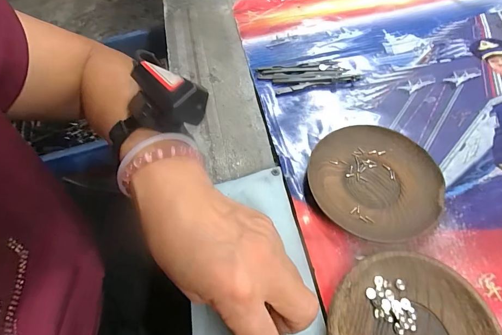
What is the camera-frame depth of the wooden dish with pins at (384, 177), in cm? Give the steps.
Edges: (307, 183), (445, 183)
Actual size across the view ≈ 12.7 cm
Size in the image = 445 − 307 = 138 px
Focal length ≈ 320 px
Depth = focal length × actual size / size in the image = 320 × 12.7 / 138 = 29.4 cm
